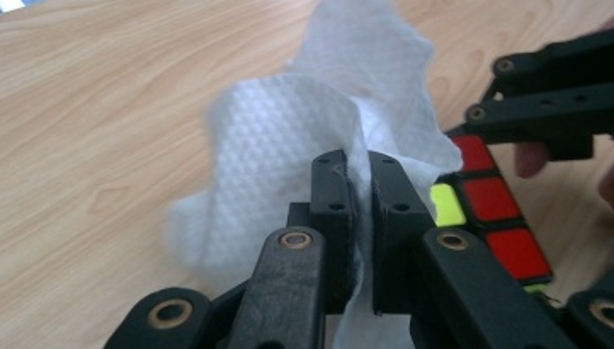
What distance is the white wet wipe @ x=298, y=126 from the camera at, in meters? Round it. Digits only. 0.11
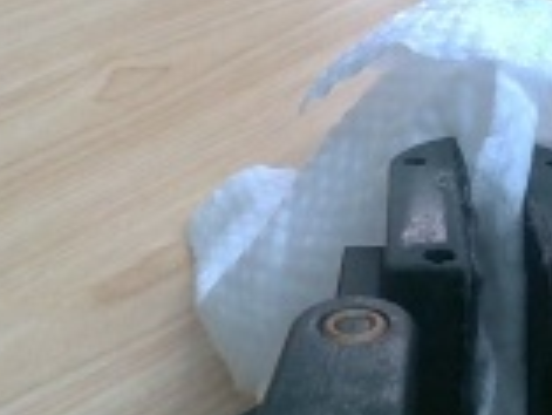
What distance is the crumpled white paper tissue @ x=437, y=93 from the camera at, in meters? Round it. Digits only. 0.09
